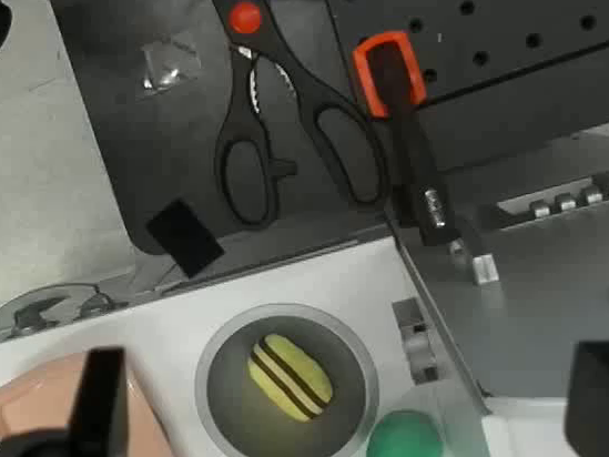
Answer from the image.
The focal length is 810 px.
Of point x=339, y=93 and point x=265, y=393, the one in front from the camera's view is point x=339, y=93.
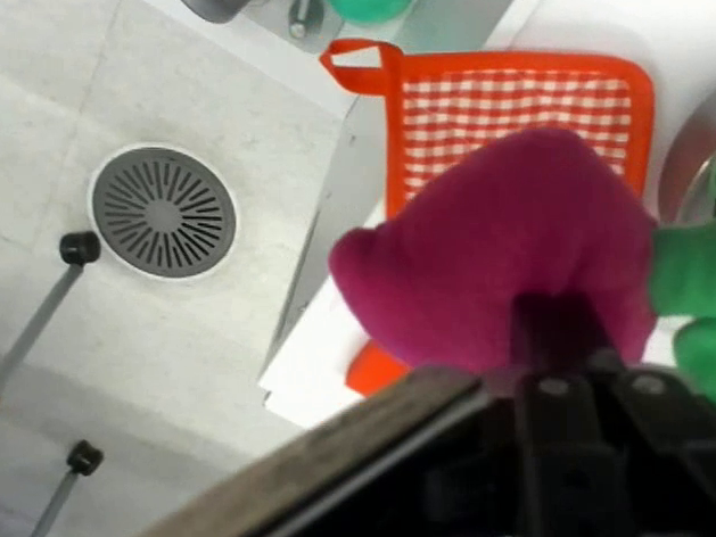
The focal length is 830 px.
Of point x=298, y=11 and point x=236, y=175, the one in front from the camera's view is point x=298, y=11.
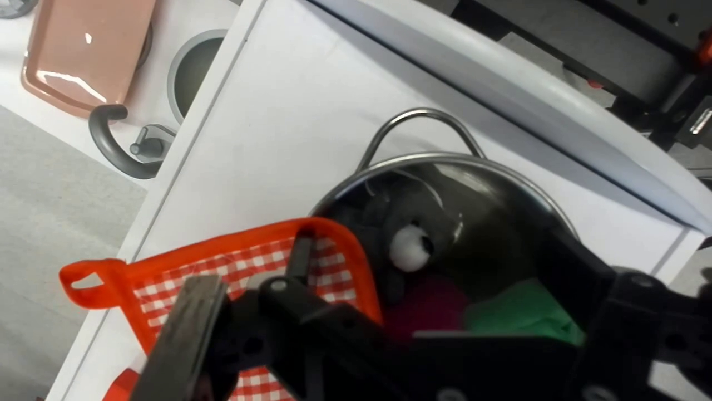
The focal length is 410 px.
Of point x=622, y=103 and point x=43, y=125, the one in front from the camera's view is point x=622, y=103.
